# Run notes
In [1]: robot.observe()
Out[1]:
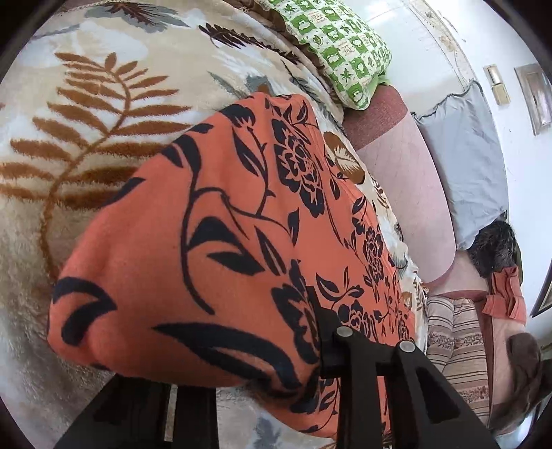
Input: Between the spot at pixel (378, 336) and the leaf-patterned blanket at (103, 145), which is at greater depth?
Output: The spot at pixel (378, 336)
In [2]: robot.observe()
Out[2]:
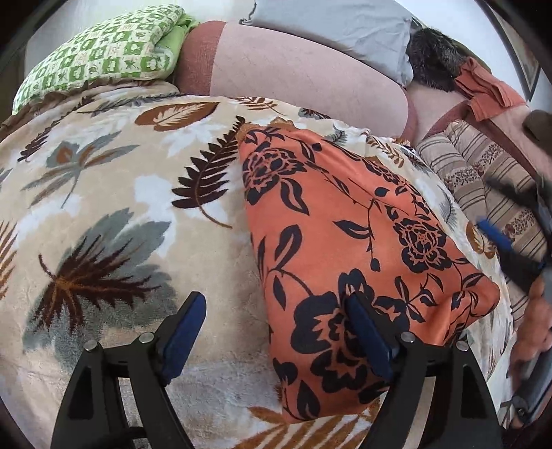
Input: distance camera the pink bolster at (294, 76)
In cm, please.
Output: 42.0 centimeters
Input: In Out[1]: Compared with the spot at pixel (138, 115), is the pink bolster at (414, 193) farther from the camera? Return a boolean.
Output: True
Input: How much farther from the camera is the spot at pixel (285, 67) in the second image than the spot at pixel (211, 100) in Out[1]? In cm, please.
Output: 25.7 centimeters
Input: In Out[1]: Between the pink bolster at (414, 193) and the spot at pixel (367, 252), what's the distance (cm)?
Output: 44.3 centimeters
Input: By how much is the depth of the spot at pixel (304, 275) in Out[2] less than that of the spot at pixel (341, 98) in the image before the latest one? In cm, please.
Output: 24.7 centimeters
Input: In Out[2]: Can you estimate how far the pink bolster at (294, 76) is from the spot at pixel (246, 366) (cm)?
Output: 58.0 centimeters
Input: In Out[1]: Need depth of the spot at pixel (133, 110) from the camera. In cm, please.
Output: 9.1 centimeters
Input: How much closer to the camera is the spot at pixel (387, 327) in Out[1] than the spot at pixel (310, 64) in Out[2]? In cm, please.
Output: 17.6 centimeters
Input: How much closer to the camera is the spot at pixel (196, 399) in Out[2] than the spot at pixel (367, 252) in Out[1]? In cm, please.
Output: 14.0 centimeters
